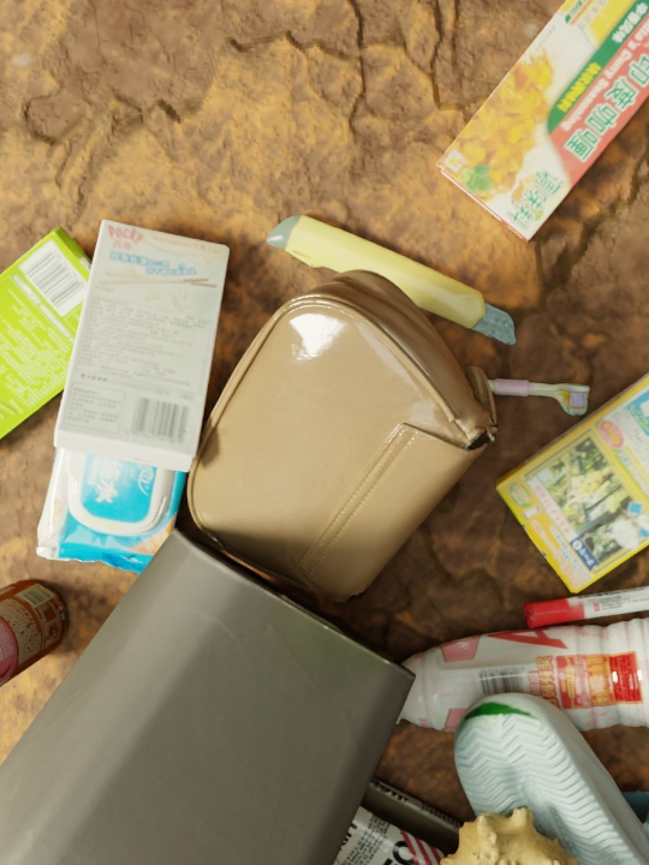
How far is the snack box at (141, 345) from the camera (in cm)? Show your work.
Edges: (167, 232), (117, 459)
True size ≈ 14.6 cm
Size in the image = √((167 − 117)² + (459 − 232)²) = 232 px
Focal length ≈ 1100 px
Distance from the camera = focal length × true size / size in the image = 1100 × 14.6 / 232 = 69.2 cm
